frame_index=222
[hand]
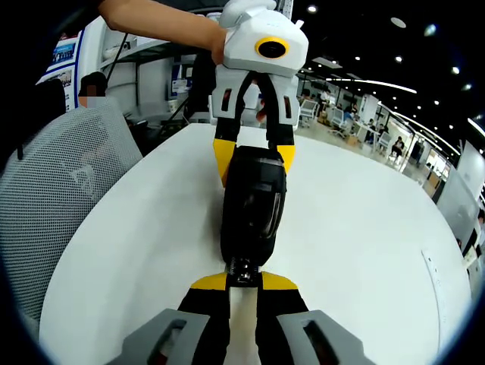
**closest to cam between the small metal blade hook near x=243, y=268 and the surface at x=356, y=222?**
the small metal blade hook near x=243, y=268

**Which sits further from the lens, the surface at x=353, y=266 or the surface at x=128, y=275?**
the surface at x=353, y=266

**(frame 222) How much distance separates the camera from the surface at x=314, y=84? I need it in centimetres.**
397.7 centimetres

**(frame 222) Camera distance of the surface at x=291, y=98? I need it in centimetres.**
13.8 centimetres

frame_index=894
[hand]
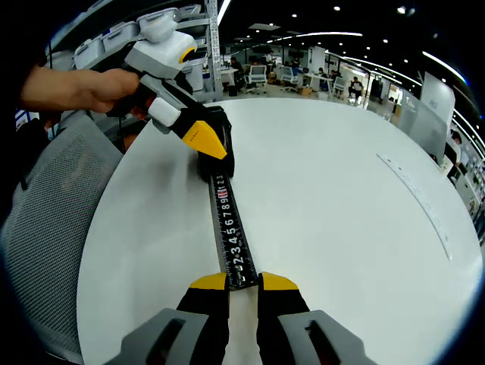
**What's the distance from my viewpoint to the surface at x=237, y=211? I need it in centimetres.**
15.8 centimetres

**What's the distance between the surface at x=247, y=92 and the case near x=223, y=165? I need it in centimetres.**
404.4 centimetres

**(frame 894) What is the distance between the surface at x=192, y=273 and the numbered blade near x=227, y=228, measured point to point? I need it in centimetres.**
5.4 centimetres

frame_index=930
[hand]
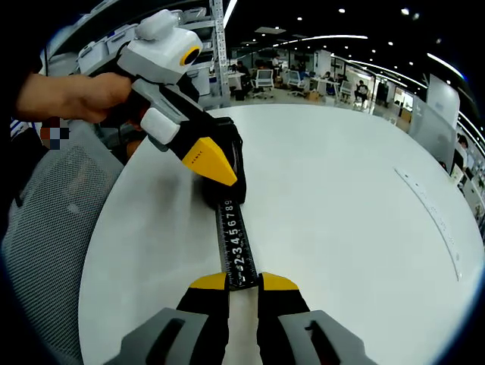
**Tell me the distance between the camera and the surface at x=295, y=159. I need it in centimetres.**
24.8 centimetres

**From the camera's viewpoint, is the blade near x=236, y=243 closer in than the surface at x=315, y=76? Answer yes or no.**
yes

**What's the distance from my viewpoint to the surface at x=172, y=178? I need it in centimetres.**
22.9 centimetres

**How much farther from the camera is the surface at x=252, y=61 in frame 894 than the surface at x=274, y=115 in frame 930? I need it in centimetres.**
327.4 centimetres

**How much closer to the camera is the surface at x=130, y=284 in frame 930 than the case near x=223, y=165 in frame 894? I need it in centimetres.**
8.0 centimetres

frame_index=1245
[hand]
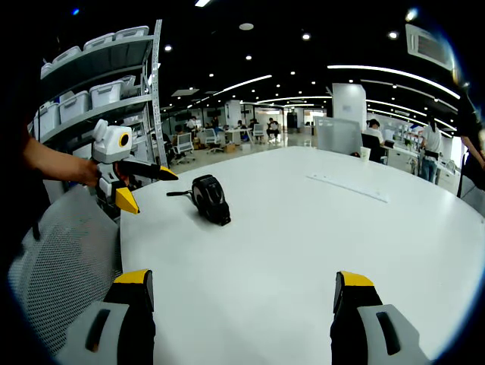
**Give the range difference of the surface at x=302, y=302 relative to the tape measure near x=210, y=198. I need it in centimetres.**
-14.9 centimetres

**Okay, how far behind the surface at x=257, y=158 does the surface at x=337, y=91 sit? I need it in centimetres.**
291.2 centimetres

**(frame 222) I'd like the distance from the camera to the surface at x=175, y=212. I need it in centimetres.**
17.3 centimetres

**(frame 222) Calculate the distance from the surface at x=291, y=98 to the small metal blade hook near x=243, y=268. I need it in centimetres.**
16.3 centimetres

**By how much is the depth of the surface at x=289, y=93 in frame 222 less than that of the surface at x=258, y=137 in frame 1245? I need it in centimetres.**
496.8 centimetres

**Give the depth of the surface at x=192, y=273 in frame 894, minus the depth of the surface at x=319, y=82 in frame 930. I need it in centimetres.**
-311.8 centimetres

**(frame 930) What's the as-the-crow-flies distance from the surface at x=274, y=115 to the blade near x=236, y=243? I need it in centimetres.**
40.2 centimetres

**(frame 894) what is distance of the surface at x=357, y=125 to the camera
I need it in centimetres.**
38.9 centimetres

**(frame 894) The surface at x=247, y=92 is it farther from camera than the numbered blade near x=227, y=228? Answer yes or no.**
yes

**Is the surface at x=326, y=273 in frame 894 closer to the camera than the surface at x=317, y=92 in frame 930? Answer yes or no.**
yes

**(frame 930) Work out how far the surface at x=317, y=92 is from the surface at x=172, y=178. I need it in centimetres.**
460.5 centimetres

